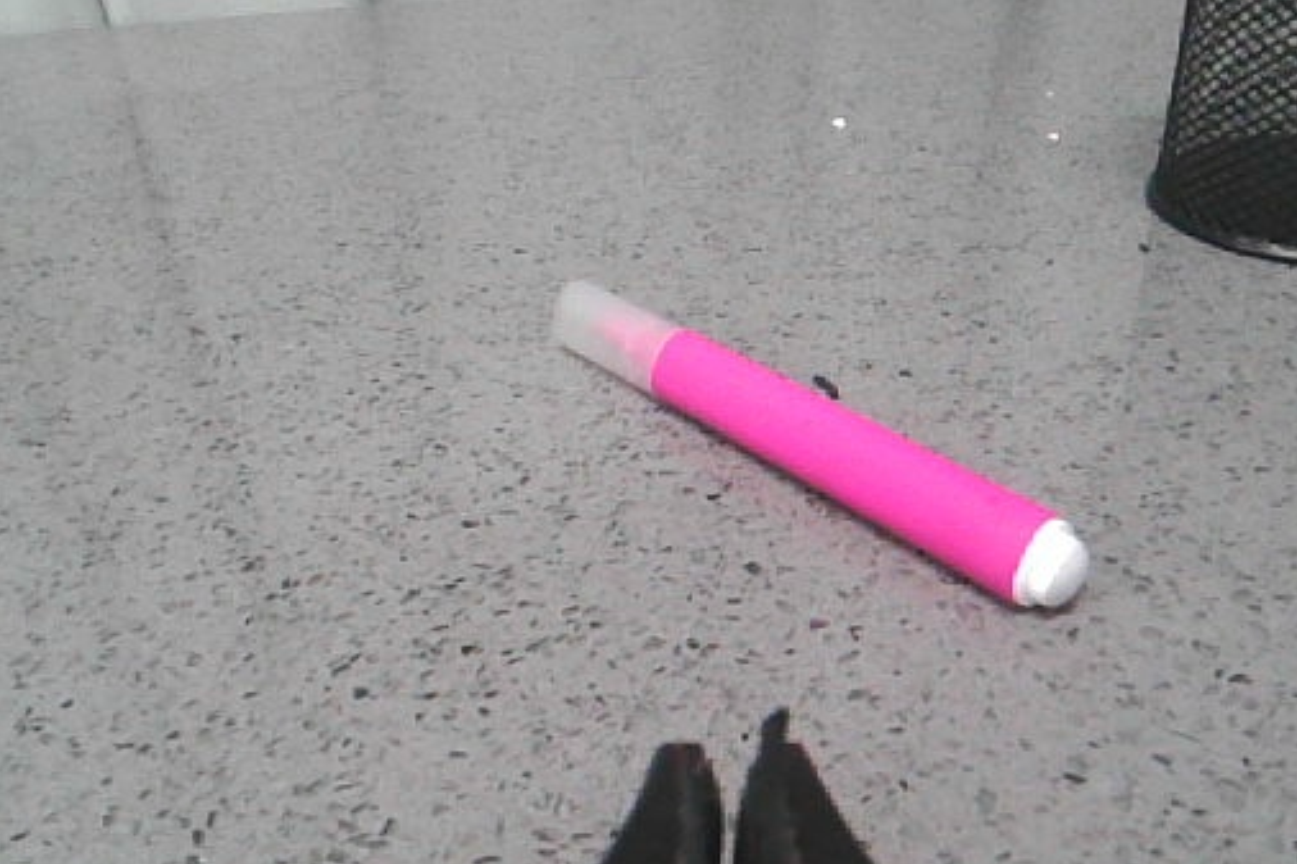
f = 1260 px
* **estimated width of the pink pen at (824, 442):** 1.6 centimetres
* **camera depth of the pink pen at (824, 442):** 22.7 centimetres
